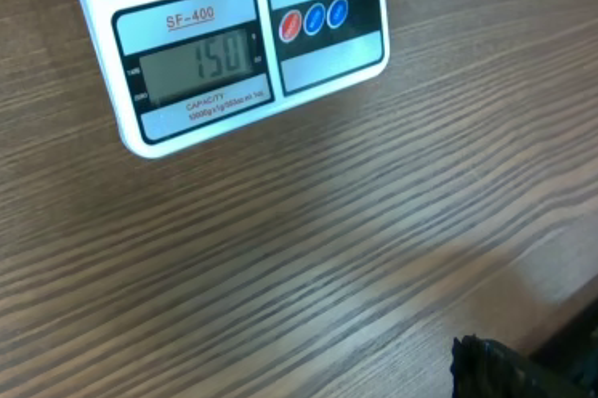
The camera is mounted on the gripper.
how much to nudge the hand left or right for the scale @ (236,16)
0.5 cm right, more or less.
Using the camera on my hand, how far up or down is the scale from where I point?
Around 3.5 cm up, I think.
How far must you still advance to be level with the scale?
Around 16.0 cm to go.
